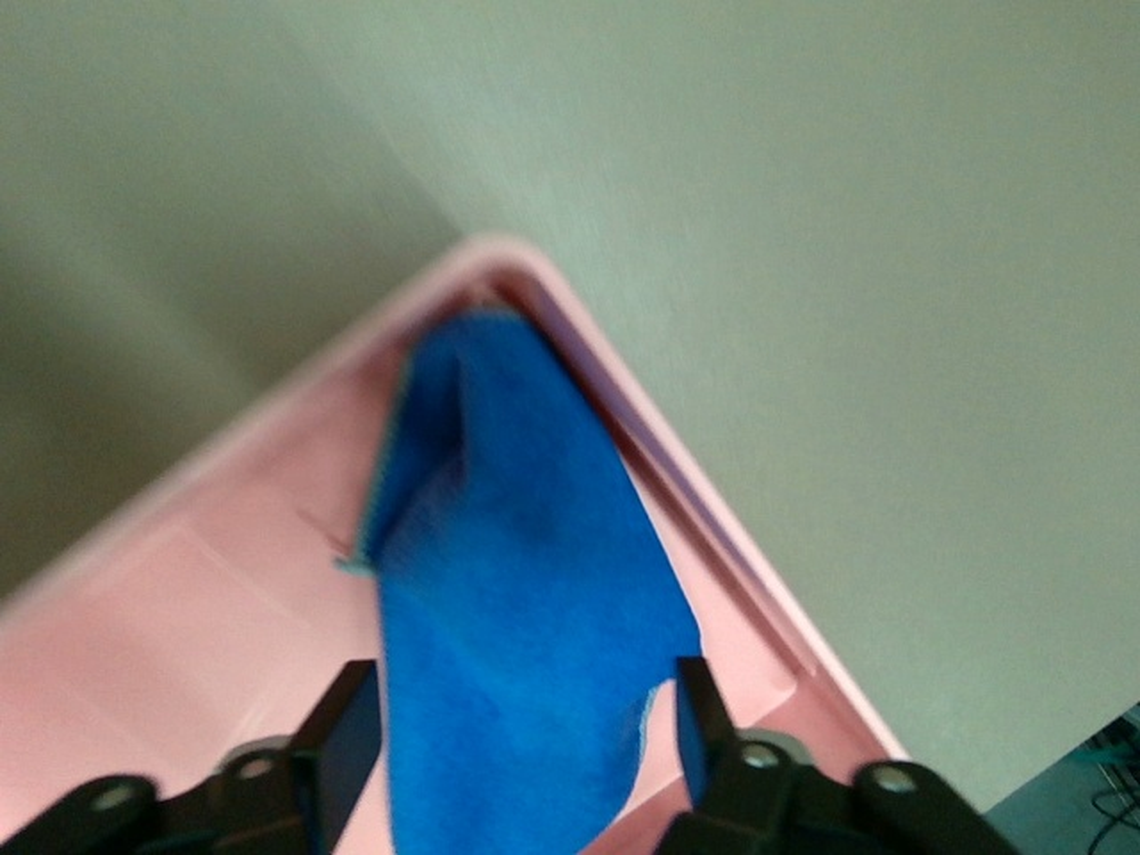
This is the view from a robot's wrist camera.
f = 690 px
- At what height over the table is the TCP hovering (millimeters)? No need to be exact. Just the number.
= 91
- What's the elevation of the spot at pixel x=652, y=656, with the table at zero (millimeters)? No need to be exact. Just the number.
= 21
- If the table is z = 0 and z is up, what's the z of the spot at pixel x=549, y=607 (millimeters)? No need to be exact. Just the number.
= 21
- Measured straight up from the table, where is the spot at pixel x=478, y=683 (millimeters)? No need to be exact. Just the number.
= 17
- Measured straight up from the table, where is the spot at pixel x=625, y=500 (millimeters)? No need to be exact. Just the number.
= 19
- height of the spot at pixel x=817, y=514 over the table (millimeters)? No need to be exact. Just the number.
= 0
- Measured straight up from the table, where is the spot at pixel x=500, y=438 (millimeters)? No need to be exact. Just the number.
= 20
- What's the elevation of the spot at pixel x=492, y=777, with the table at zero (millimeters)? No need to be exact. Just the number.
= 17
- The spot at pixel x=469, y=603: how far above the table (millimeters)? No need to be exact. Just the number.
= 20
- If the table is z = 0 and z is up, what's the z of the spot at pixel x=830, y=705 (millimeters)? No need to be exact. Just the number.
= 16
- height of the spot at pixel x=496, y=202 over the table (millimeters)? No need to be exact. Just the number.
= 0
